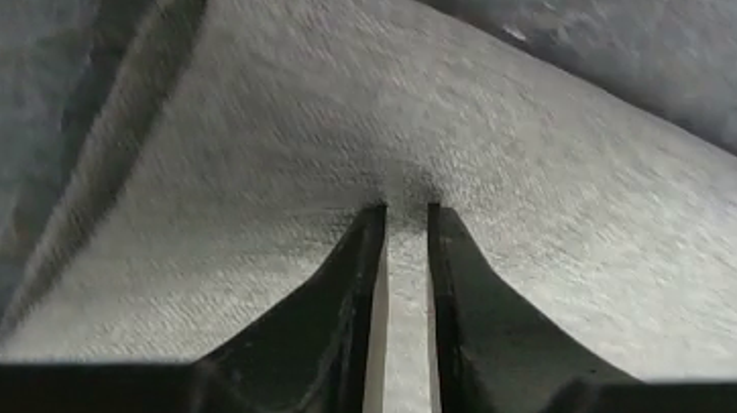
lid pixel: No lid in this image.
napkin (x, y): <324, 106>
